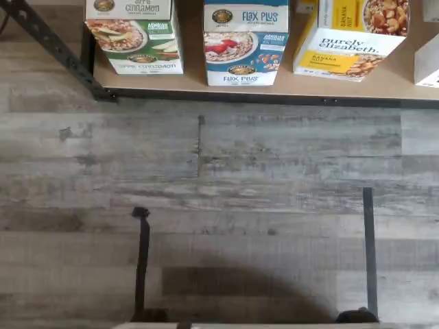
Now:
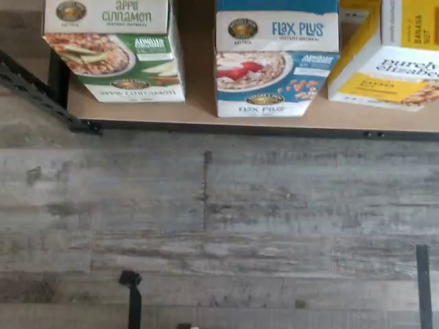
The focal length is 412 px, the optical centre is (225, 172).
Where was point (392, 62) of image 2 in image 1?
[329, 40]
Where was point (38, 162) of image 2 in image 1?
[68, 123]
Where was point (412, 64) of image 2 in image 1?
[343, 41]
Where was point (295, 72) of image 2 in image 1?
[260, 48]
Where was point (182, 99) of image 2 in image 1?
[181, 72]
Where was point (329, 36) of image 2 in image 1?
[281, 21]
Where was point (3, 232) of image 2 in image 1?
[42, 177]
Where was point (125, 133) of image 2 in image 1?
[136, 101]
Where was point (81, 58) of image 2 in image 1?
[109, 38]
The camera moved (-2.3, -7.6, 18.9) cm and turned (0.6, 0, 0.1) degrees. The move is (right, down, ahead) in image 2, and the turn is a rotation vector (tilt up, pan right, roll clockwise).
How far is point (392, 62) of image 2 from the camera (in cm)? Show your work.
Same point in image 1: (329, 40)
Lens distortion: small
Without the rotation = (329, 40) rotated by (-0.6, 0, -0.1) degrees = (328, 45)
Parallax in x = 328 - 392 = -64 px
Pixels from centre = 328 - 225 = 103 px
Depth = (focal length × move right - pixels from centre × move ahead) / parallax = (412 × (-2.3) - 103 × 18.9) / (-64) = (-947.6 - 1946.7) / (-64) = -2894.3 / (-64) = 45.2 cm
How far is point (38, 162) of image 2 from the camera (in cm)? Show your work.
Same point in image 1: (68, 123)
Lens distortion: small
Without the rotation = (68, 123) rotated by (-0.6, 0, -0.1) degrees = (68, 128)
Parallax in y = 128 - 162 = -34 px
Pixels from centre = 128 - 172 = -44 px
Depth = (focal length × move down - pixels from centre × move ahead) / parallax = (412 × (-7.6) - (-44) × 18.9) / (-34) = (-3131.2 - (-831.6)) / (-34) = -2299.6 / (-34) = 67.6 cm
